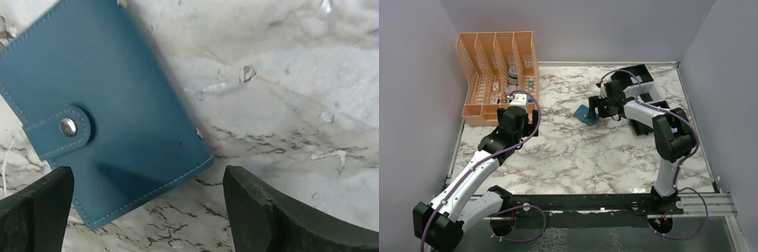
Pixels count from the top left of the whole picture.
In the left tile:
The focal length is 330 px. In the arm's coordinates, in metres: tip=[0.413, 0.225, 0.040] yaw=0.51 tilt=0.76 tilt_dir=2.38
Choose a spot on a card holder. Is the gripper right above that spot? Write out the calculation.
Card holder: at (94, 100)
Where the gripper would land: (154, 166)
Error right in the picture ≈ -0.028 m
Error up in the picture ≈ 0.033 m
Picture right, in the arm's axes = (cos(yaw), sin(yaw)) = (cos(0.51), sin(0.51)) = (0.873, 0.488)
Picture up, in the arm's axes = (-sin(yaw), cos(yaw)) = (-0.488, 0.873)
Move = error right * picture right + error up * picture up = -0.028 * (0.873, 0.488) + 0.033 * (-0.488, 0.873) = (-0.041, 0.015) m
Goal = tip + move = (0.413, 0.225) + (-0.041, 0.015) = (0.372, 0.240) m
Length of the move = sqrt((-0.041)^2 + 0.015^2) = 0.044 m
Lined up (within 0.02 m)? 0.044 >= 0.02, so no
